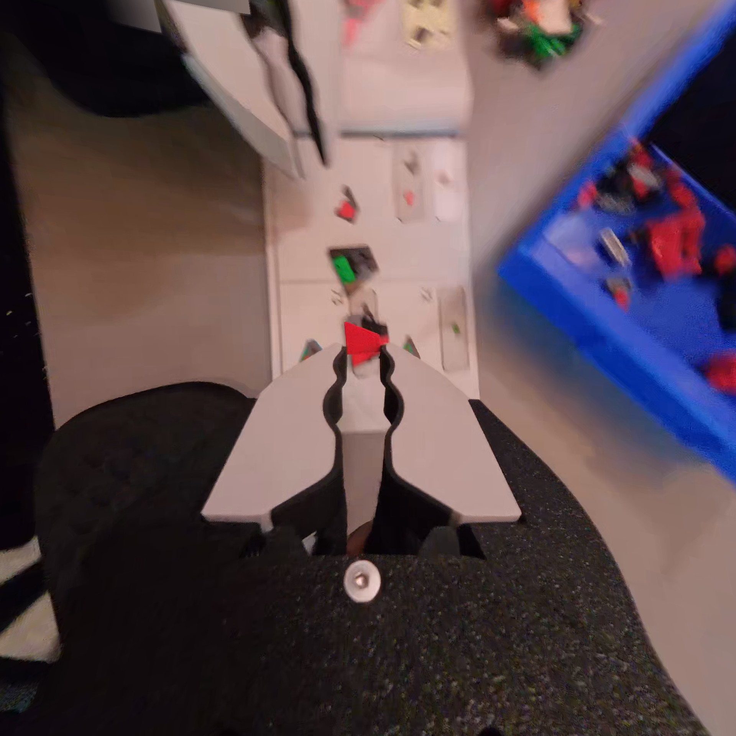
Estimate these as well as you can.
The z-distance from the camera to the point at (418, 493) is 2.6 in.
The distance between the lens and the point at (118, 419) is 6.5 in.
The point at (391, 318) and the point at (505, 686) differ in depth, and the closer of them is the point at (505, 686).
